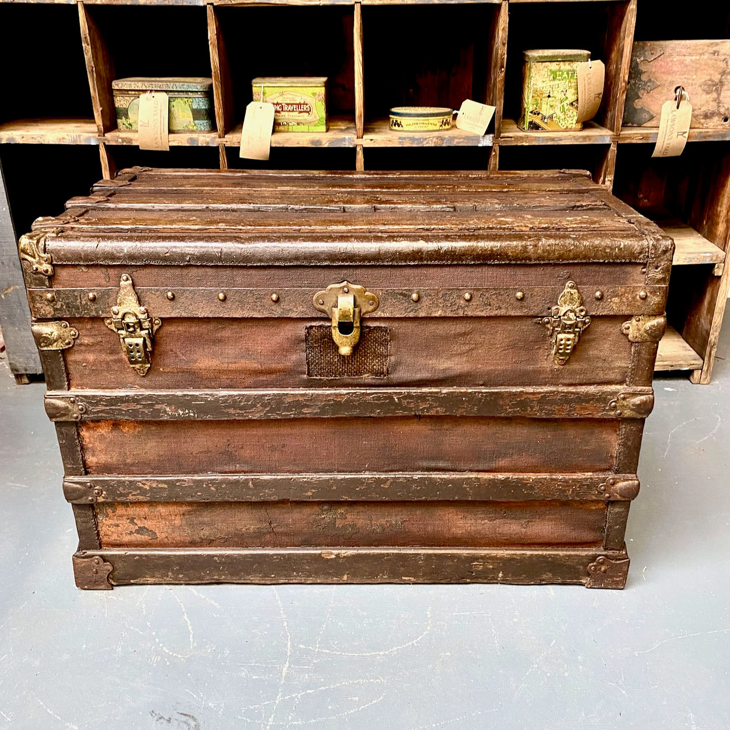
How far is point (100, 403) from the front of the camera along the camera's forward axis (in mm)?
1566

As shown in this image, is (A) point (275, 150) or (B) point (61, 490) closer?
(B) point (61, 490)

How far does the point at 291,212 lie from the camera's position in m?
1.69

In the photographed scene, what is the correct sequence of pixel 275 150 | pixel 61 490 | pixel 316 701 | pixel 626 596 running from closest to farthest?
1. pixel 316 701
2. pixel 626 596
3. pixel 61 490
4. pixel 275 150

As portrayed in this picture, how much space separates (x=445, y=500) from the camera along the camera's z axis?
1.68 m

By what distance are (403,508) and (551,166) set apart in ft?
5.99

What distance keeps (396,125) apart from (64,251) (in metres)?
1.38

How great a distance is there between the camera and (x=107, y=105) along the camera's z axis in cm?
243

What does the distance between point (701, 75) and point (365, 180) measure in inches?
51.3

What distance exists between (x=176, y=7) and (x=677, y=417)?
7.60 ft

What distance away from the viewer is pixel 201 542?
1731 mm

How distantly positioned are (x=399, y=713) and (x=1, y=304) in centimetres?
218

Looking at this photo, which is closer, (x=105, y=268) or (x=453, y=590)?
(x=105, y=268)

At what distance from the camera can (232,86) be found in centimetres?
249

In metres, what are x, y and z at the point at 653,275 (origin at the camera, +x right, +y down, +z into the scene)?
(0.63, -0.19, 1.49)

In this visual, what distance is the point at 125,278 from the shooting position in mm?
1474

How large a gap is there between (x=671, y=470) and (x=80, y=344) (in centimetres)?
182

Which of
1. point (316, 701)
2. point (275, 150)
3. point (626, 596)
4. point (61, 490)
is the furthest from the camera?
point (275, 150)

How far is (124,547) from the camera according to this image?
174 centimetres

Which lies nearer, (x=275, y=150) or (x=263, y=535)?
(x=263, y=535)

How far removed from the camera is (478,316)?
4.99 feet

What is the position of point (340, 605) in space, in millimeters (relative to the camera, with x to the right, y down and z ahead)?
(-60, 598, 1695)

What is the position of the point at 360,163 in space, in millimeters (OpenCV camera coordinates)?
(-17, -704, 2387)
